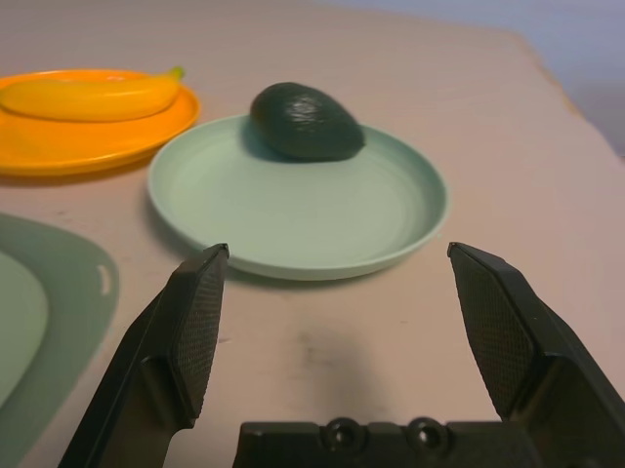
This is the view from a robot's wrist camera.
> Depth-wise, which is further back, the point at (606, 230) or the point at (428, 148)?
the point at (428, 148)
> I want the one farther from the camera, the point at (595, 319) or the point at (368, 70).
the point at (368, 70)
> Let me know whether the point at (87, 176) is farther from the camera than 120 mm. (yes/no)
yes
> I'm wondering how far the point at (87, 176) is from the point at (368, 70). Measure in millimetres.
about 359 mm
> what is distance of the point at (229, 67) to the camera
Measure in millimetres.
about 456 mm
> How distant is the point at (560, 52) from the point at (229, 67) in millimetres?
about 655 mm
